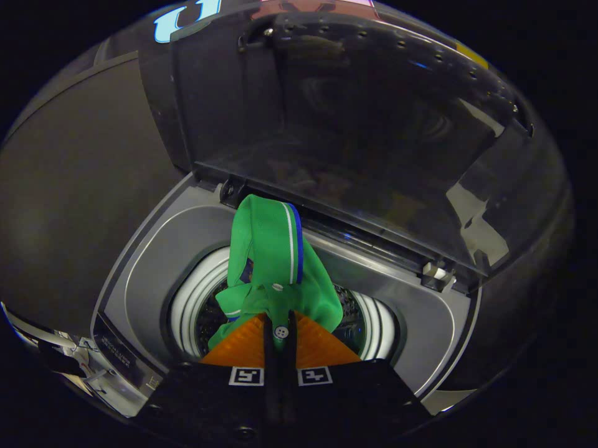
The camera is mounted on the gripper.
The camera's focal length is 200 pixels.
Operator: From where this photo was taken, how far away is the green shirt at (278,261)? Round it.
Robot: The green shirt at (278,261) is at a depth of 15 cm.
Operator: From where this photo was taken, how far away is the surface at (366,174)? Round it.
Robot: The surface at (366,174) is at a depth of 17 cm.
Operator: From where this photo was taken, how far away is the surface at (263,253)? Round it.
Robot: The surface at (263,253) is at a depth of 15 cm.
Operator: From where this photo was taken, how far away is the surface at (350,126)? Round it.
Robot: The surface at (350,126) is at a depth of 14 cm.
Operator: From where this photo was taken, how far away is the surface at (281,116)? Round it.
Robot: The surface at (281,116) is at a depth of 15 cm.
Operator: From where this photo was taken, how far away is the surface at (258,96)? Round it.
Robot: The surface at (258,96) is at a depth of 14 cm.
